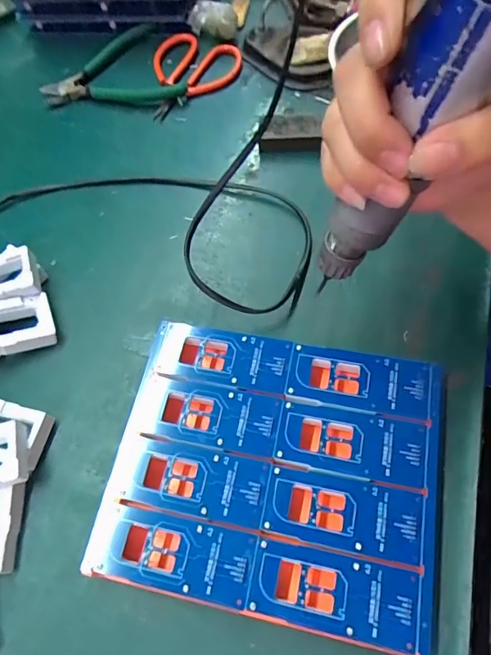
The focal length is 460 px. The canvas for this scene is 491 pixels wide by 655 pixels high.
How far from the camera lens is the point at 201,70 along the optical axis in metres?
0.488

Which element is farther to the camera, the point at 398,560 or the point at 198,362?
the point at 198,362

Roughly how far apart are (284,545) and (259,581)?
2.3 centimetres

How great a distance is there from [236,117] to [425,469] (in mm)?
358

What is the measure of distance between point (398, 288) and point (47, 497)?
0.281 metres

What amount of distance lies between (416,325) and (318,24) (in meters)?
0.337

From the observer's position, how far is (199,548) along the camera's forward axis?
0.261m

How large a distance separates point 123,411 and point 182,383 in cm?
5.1

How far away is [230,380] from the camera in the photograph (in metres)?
0.303

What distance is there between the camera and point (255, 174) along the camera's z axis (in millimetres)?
407

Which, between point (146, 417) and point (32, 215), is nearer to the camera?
point (146, 417)

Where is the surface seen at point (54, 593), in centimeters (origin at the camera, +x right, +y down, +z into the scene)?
(-11.5, 16.0, 27.9)

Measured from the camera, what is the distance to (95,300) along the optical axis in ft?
1.194

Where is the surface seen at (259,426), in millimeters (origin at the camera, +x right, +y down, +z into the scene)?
(8, 62, 289)

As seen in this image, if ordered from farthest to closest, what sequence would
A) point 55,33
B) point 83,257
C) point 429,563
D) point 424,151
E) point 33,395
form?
point 55,33 > point 83,257 > point 33,395 > point 429,563 > point 424,151

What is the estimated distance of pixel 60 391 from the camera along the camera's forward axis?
333 mm

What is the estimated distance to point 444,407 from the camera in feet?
0.957

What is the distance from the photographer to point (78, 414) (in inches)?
12.79

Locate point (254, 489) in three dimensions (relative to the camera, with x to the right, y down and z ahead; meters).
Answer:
(0.006, 0.095, 0.273)

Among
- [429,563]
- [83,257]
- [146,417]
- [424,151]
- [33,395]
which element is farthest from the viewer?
[83,257]

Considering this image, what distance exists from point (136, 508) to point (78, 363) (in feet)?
0.398

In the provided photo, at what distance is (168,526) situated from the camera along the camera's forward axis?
0.267 metres

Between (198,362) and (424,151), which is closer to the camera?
(424,151)
